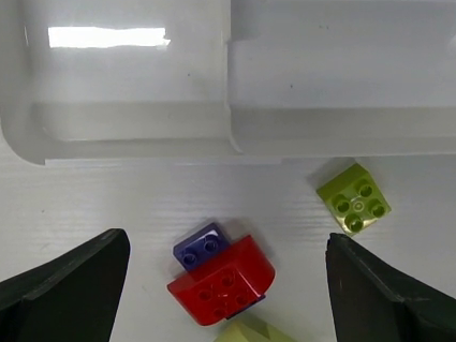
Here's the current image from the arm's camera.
[request] Suppose a drawer is sized exactly for the dark purple-blue lego @ (207, 242). Could the red lego @ (233, 280) go in it?
[reply] no
[request] If a sorter got both items wrong, which would it have put in the 'small' bin: the dark purple-blue lego @ (207, 242) or the red lego @ (233, 280)?
[reply] the red lego
